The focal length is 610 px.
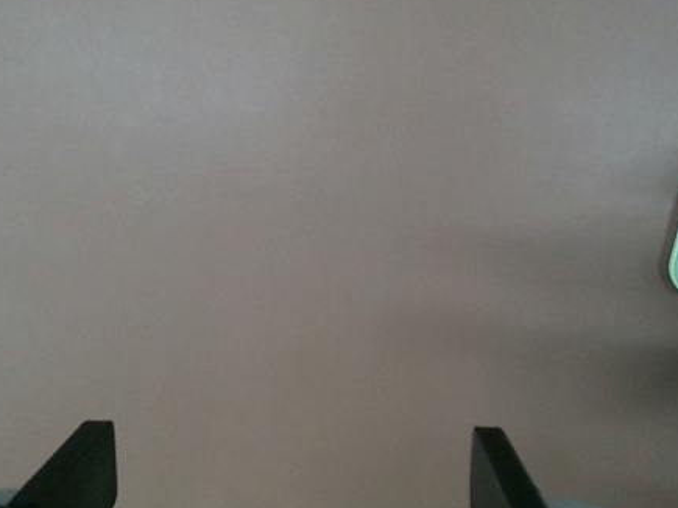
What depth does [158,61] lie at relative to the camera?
0.588 meters

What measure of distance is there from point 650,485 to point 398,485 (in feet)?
0.894

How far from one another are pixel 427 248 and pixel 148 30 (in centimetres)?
35.3

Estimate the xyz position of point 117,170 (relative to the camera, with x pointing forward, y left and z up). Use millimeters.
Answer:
(608, 225, 85)

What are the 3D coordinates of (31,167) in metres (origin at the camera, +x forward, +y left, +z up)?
(0.607, 0.314, 0.088)

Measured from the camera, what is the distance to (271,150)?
60.4 centimetres

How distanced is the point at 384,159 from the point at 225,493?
0.400m

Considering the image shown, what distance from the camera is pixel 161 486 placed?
2.191ft

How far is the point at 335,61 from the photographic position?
1.927 ft

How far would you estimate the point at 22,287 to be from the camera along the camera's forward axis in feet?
2.067

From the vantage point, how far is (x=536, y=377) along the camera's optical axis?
0.641 meters

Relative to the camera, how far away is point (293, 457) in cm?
66.1

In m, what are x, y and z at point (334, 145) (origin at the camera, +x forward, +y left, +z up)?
(0.603, 0.005, 0.109)

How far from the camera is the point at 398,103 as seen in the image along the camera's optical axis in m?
0.594

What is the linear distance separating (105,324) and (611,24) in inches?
23.44

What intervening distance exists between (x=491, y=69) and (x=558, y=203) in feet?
0.493

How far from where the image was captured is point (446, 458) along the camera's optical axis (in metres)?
0.659

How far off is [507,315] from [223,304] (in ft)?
0.968
